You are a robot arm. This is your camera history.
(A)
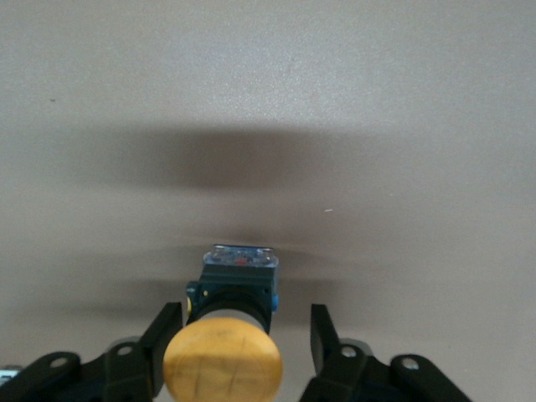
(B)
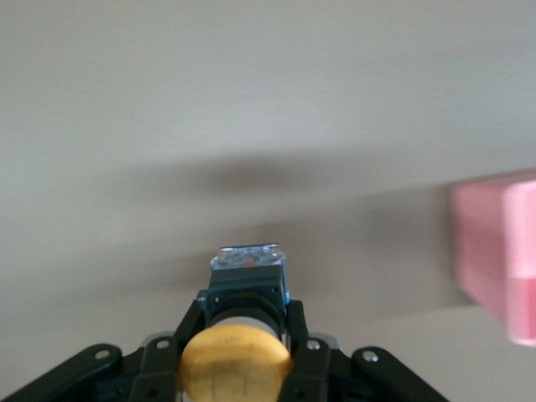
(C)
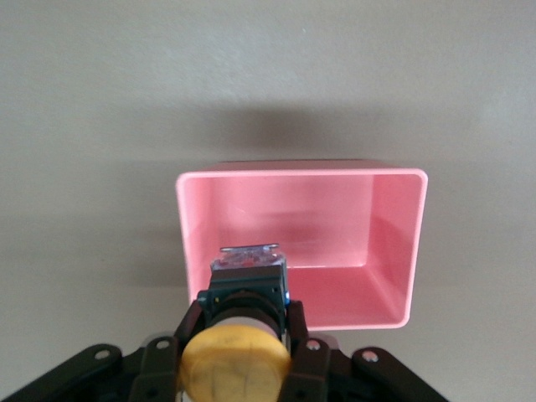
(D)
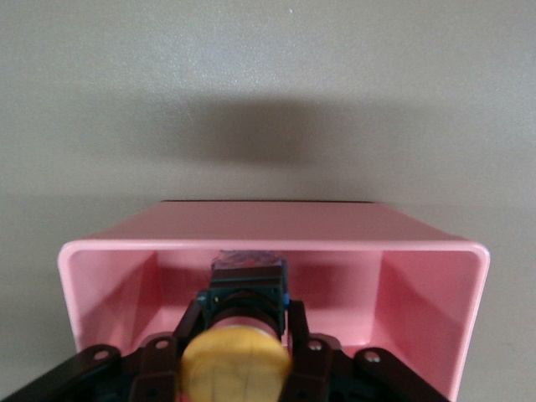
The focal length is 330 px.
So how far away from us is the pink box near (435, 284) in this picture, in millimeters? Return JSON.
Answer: {"value_mm": 140}
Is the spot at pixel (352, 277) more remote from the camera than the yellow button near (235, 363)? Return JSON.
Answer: {"value": true}
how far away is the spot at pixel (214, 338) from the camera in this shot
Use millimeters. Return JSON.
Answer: {"value_mm": 106}
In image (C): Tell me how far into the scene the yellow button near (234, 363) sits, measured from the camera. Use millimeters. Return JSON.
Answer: {"value_mm": 105}
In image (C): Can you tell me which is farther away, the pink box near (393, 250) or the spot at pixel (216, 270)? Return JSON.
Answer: {"value": "pink box near (393, 250)"}
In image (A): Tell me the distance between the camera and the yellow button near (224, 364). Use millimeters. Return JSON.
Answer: {"value_mm": 99}
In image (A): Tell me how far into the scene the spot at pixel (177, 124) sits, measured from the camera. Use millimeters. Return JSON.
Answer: {"value_mm": 158}
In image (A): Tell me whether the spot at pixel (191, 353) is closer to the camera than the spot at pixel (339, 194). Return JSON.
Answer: {"value": true}
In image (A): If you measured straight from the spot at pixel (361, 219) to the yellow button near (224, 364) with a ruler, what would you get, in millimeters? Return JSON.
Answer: {"value_mm": 103}
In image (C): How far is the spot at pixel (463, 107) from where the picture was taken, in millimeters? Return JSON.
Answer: {"value_mm": 246}
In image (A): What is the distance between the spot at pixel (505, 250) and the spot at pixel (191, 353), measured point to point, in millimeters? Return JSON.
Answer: {"value_mm": 173}
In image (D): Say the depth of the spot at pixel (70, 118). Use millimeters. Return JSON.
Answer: {"value_mm": 161}
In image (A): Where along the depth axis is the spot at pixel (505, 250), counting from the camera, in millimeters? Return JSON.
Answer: {"value_mm": 176}
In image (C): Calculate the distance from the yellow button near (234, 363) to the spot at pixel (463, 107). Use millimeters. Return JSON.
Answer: {"value_mm": 247}
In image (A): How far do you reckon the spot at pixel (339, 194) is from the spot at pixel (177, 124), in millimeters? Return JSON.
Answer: {"value_mm": 89}
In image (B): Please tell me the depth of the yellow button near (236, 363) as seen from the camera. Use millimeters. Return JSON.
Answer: {"value_mm": 105}
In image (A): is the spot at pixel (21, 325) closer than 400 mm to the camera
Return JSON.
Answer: {"value": true}
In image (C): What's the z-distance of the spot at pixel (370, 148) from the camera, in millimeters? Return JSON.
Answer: {"value_mm": 254}
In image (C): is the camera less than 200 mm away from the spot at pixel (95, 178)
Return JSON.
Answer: {"value": false}
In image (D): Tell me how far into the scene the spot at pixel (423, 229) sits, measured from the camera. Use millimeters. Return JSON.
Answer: {"value_mm": 132}
